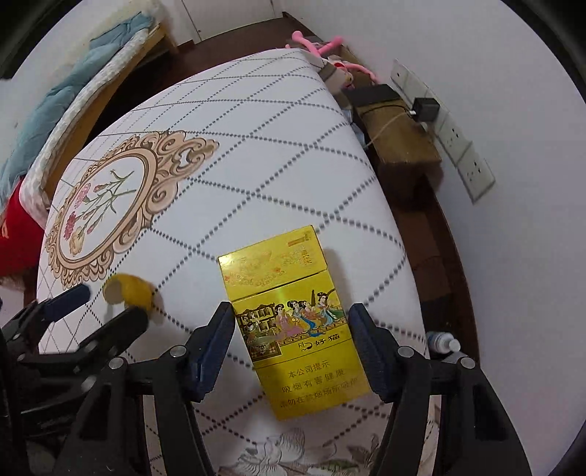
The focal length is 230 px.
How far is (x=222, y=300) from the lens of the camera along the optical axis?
0.143 meters

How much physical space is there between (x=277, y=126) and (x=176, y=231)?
0.126 meters

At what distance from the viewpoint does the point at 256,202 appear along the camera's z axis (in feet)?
0.528

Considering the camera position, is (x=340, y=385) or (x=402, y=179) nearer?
(x=340, y=385)

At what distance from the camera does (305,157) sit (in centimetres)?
16.6

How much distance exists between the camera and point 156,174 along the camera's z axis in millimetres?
194

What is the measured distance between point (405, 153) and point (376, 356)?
45.7 centimetres

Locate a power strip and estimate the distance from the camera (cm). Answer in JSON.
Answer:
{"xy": [461, 146], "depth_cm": 32.2}

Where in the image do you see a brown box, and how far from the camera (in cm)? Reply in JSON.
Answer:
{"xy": [399, 135], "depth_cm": 41.4}

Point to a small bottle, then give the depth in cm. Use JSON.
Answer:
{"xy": [441, 342], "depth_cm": 34.2}

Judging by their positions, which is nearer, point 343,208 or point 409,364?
point 409,364

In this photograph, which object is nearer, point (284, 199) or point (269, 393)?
point (269, 393)

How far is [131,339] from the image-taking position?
95 millimetres

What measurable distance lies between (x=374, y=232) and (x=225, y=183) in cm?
11.9

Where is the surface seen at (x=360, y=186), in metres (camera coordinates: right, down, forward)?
(0.050, -0.045, 0.151)

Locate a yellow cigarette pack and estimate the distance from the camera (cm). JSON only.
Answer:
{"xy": [296, 322], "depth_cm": 10.3}

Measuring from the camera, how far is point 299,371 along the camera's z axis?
0.324 ft

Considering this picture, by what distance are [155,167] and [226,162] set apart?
0.092m

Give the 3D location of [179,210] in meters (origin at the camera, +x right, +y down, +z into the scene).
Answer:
(-0.094, -0.033, 0.172)

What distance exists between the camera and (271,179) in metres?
0.165

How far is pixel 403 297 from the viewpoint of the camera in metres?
0.125
